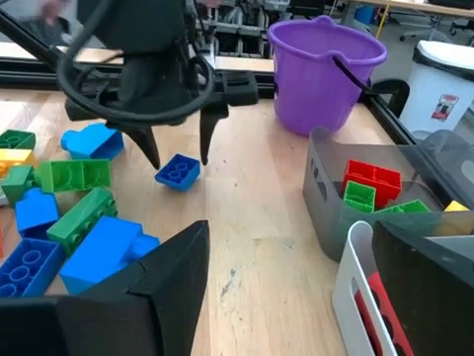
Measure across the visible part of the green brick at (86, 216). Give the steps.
True span ≈ 6.2 cm
Edge pixels: (58, 242), (111, 195)
Apparent span = √((111 − 58)² + (242 − 195)²) = 71 px
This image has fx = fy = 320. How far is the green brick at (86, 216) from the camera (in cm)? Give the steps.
Distance = focal length × true span ÷ apparent span = 320 × 6.2 ÷ 71 = 27.9 cm
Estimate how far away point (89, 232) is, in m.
0.271
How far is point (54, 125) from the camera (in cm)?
43.5
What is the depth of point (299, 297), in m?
0.286
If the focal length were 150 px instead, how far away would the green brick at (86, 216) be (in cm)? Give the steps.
Distance = focal length × true span ÷ apparent span = 150 × 6.2 ÷ 71 = 13.1 cm
